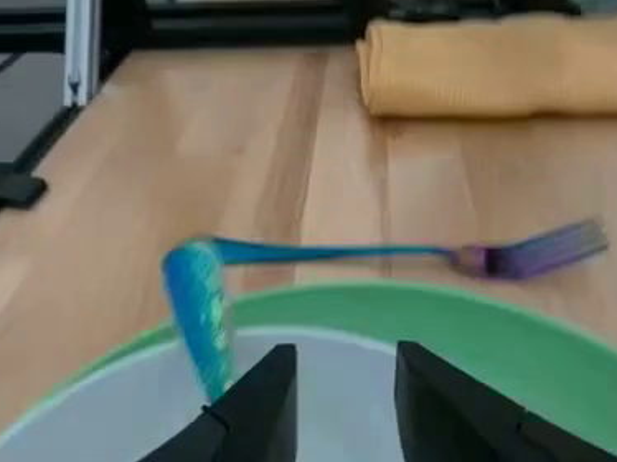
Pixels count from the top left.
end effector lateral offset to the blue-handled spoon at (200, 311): 3.5cm left
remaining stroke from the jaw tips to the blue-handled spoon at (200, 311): 3.2cm
